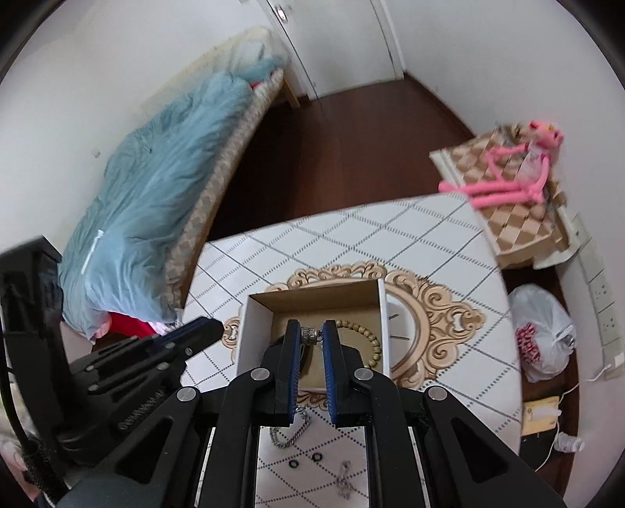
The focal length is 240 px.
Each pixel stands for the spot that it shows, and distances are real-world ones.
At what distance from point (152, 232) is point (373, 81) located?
7.255 feet

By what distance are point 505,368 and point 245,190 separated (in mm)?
1475

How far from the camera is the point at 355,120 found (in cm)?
140.3

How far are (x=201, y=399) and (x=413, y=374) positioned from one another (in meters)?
0.259

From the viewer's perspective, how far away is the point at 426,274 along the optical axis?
30.4cm

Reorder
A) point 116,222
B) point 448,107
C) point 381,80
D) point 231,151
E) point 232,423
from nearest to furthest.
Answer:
point 232,423, point 116,222, point 231,151, point 448,107, point 381,80

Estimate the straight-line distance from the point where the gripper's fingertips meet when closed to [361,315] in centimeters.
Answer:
19.3

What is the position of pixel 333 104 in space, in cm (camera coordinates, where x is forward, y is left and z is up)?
(166.8, -18.4, 133.4)

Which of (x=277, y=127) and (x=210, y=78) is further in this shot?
(x=277, y=127)

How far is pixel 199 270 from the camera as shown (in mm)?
488

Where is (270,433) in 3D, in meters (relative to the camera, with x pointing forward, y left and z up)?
(0.268, 0.056, -0.230)

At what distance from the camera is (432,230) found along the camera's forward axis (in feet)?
1.091

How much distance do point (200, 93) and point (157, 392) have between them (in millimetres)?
1883

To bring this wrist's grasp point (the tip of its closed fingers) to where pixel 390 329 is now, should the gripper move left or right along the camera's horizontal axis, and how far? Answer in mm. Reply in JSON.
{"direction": "right", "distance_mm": 100}

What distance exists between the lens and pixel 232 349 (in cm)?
35.9

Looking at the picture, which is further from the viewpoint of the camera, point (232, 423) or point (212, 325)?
point (212, 325)

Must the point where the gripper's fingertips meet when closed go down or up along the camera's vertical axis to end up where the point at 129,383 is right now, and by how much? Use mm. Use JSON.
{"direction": "down", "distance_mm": 26}

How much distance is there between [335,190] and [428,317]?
0.924 m

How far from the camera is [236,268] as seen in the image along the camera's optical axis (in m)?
0.446

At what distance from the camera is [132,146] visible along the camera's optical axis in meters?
1.360

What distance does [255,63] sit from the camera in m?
1.351

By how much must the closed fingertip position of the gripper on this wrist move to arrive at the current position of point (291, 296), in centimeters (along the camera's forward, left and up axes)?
(17.6, 2.7, -0.4)

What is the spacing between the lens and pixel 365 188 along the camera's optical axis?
1040mm

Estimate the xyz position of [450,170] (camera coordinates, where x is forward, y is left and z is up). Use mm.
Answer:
(635, -445, 303)

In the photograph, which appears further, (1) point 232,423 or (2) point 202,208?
(2) point 202,208

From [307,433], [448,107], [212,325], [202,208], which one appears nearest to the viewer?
[212,325]

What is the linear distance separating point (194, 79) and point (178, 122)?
642mm
